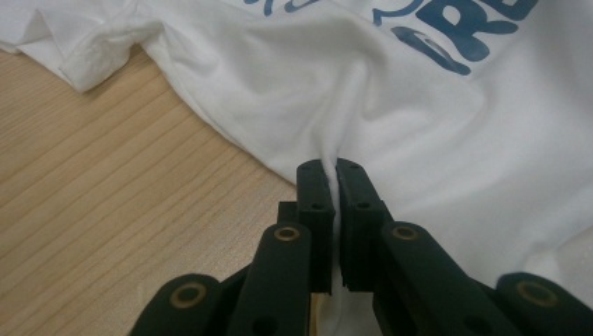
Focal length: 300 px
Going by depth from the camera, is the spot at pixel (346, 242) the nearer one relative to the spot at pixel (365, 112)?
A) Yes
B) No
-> A
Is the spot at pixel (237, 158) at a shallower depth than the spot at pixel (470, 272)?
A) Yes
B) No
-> B
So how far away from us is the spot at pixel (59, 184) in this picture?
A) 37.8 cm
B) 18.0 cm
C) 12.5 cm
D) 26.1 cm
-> C
